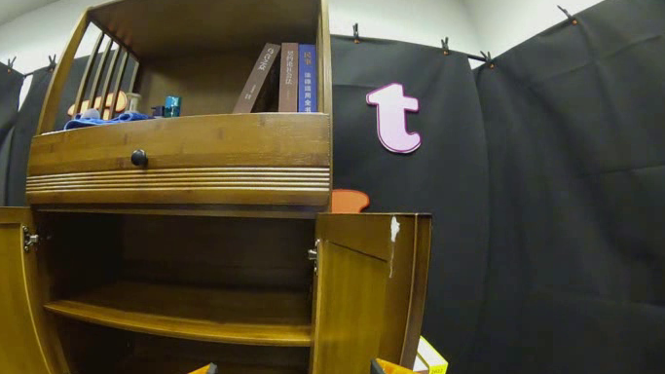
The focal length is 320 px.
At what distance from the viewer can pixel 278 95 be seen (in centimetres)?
75.3

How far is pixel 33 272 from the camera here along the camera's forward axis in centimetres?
38.6

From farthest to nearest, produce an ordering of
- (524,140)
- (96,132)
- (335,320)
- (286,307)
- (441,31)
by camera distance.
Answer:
(441,31) > (524,140) > (286,307) > (96,132) > (335,320)

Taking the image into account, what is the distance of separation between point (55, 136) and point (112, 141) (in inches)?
6.00

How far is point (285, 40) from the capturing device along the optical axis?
86.2cm

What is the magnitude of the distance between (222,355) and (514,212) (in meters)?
1.18

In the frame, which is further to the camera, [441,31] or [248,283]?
[441,31]

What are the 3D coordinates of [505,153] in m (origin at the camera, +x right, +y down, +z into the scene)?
(0.713, -0.173, 1.138)

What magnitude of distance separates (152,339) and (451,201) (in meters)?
1.20

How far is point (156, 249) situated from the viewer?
2.611ft

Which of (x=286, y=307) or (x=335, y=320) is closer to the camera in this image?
(x=335, y=320)

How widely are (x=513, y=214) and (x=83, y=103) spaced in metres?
1.46

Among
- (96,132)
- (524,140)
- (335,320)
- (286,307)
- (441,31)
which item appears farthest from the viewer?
(441,31)

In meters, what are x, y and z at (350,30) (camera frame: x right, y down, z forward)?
(0.107, -0.804, 1.253)

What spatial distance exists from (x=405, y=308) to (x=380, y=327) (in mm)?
38

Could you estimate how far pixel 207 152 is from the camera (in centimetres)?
44.8

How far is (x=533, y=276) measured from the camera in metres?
0.90

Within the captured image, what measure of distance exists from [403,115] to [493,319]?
96.5cm

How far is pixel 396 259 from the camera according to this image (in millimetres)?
186

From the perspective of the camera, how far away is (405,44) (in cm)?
125.3

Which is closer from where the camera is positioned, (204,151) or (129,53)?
(204,151)

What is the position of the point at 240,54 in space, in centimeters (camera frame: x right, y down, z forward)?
(-28.4, -50.5, 91.3)

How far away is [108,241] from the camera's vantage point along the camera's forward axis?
0.72 m
